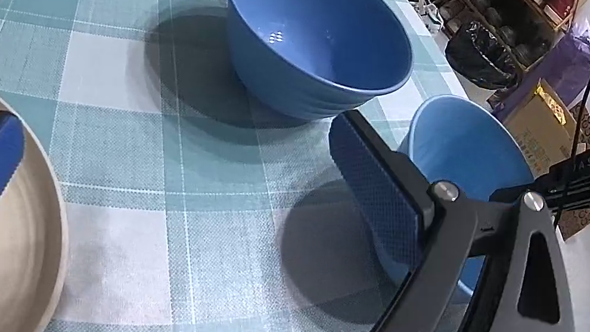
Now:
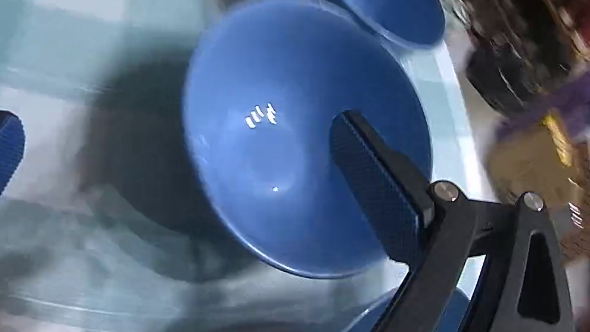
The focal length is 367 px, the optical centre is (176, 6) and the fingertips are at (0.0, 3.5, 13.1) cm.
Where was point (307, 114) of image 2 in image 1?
[310, 39]
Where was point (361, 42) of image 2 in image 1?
out of view
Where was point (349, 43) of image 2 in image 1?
out of view
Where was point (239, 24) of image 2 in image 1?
out of view
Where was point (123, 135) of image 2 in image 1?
[174, 60]
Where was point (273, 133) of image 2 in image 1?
[288, 51]
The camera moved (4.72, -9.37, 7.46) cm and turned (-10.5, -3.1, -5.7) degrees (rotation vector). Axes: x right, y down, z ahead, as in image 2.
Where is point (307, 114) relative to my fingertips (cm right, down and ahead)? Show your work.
In image 1: (310, 39)
Lens distortion: large, but it mostly cancels out here
Corrected for the turn = (310, 39) rotated by (10.5, 3.1, 5.7) degrees = (332, -14)
Disparity in y = -14 − 114 = -128 px
Pixels from centre = -14 − 6 = -20 px
Depth = (focal length × move down − pixels from centre × move ahead) ÷ disparity = (367 × (-9.37) − (-20) × 7.46) ÷ (-128) = (-3438.79 − (-149.2)) ÷ (-128) = -3289.59 ÷ (-128) = 25.7 cm
Right of the camera ≈ 9.9 cm
Down from the camera ≈ 8.2 cm
From the fingertips = (right, down, depth) − fingertips = (9.9, 8.2, 25.7) − (0.0, 3.5, 13.1) = (9.9, 4.7, 12.6) cm
Is that point where the fingertips would close? no
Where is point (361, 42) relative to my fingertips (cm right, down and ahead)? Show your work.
In image 1: out of view, so can't triangulate
Estimated depth ≈ 22.6 cm
Right of the camera ≈ 12.5 cm
Down from the camera ≈ 2.5 cm
From the fingertips = (right, down, depth) − fingertips = (12.5, 2.5, 22.6) − (0.0, 3.5, 13.1) = (12.5, -1.0, 9.5) cm
Is that point where the fingertips would close? no
